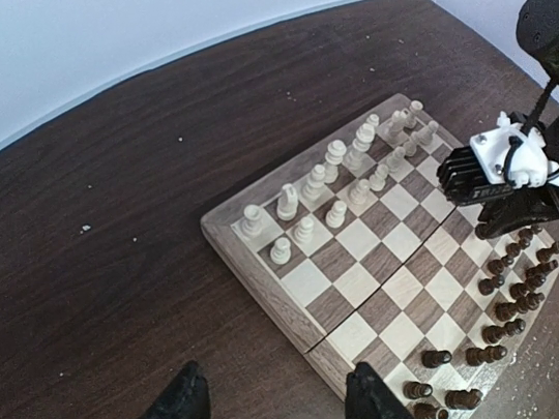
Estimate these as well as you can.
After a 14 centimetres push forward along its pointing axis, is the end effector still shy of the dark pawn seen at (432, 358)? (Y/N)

N

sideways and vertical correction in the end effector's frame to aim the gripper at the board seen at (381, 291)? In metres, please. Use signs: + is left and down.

(-0.086, 0.097)

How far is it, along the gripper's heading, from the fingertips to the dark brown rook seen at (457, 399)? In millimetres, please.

69

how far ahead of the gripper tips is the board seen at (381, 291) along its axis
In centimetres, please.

15.6

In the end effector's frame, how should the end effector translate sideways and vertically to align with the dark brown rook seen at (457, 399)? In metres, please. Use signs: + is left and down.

(-0.139, 0.143)

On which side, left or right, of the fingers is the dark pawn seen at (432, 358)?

right

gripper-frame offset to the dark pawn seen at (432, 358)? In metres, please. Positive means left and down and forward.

(-0.122, 0.126, 0.102)

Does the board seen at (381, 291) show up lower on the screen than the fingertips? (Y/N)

N

